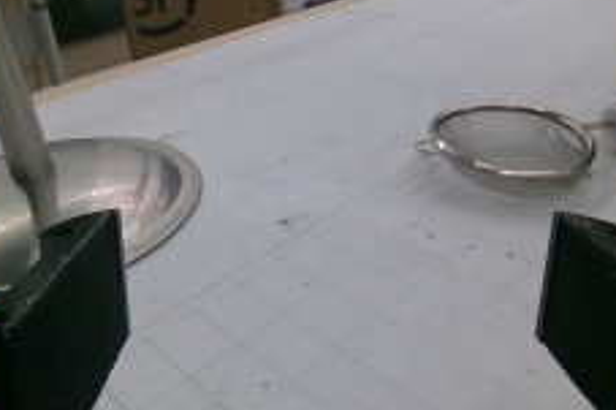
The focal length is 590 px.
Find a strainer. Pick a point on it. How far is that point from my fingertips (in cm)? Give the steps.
Where the fingertips would meet: at (327, 256), depth ≈ 11.4 cm
Strainer: at (519, 145), depth ≈ 28.2 cm
Forward = object depth − fingertip depth = 28.2 − 11.4 = 16.8 cm
Right of the fingertips ≈ 10.6 cm
Down from the fingertips ≈ -4.2 cm
Straight-line distance = √(forward² + right² + down²) = √(16.8² + 10.6² + (-4.2)²) = 20.3 cm
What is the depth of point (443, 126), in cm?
29.3
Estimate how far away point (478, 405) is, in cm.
15.9
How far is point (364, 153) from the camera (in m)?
0.297
